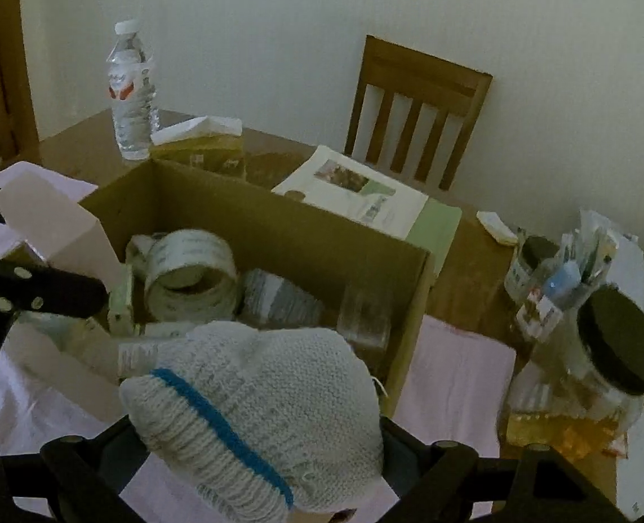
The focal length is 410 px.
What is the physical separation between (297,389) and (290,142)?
639 millimetres

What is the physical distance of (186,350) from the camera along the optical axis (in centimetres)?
10.6

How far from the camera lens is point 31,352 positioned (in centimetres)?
24.8

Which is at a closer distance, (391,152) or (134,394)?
(134,394)

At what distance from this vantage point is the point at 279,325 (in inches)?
13.61

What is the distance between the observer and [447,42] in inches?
42.21

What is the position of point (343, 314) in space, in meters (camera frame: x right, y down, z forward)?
(0.017, 0.042, 0.334)

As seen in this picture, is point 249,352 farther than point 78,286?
No

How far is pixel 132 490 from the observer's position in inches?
9.39

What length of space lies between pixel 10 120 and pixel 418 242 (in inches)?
90.97

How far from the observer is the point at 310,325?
35.5cm

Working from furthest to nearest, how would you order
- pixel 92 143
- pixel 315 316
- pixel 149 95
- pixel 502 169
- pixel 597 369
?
1. pixel 502 169
2. pixel 92 143
3. pixel 149 95
4. pixel 315 316
5. pixel 597 369

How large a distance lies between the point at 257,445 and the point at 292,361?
25 mm

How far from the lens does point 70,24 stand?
1.43 meters

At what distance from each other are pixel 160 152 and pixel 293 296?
295 mm

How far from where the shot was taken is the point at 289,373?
0.11 m

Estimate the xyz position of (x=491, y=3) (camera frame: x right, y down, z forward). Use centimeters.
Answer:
(49.7, -73.8, 94.9)
